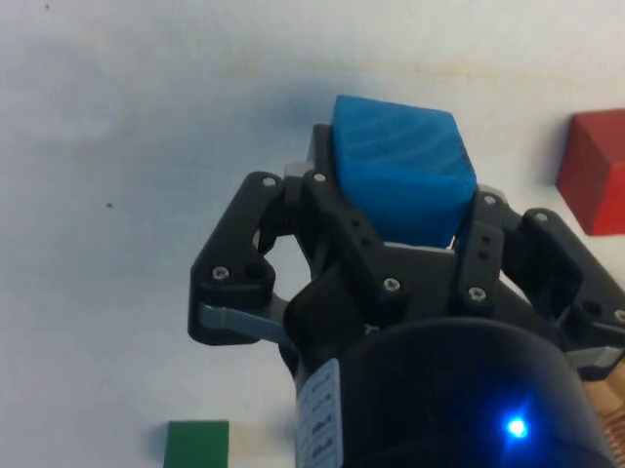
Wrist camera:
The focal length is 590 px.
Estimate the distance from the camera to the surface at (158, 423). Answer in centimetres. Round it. The camera is separated from the surface at (158, 423) by 50 centimetres.
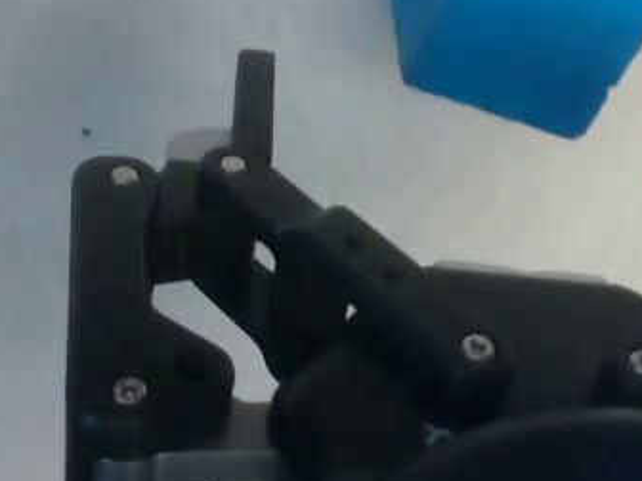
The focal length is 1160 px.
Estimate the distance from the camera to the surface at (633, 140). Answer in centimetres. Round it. The camera is separated from the surface at (633, 140) by 35 centimetres.
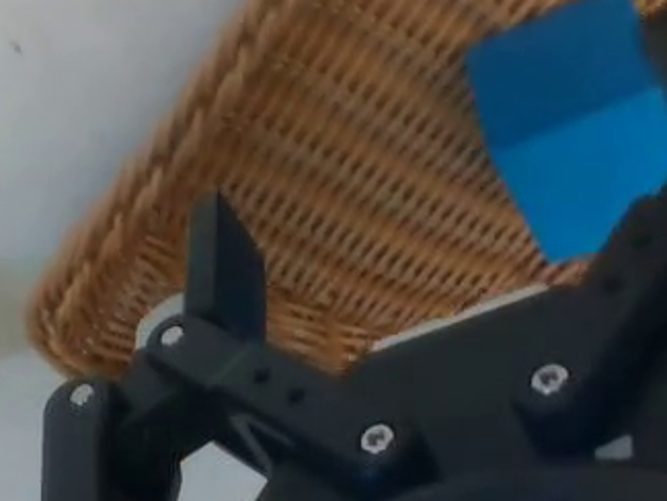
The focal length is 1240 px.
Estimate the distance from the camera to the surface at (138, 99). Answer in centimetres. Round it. The camera is separated from the surface at (138, 99) by 42 centimetres.
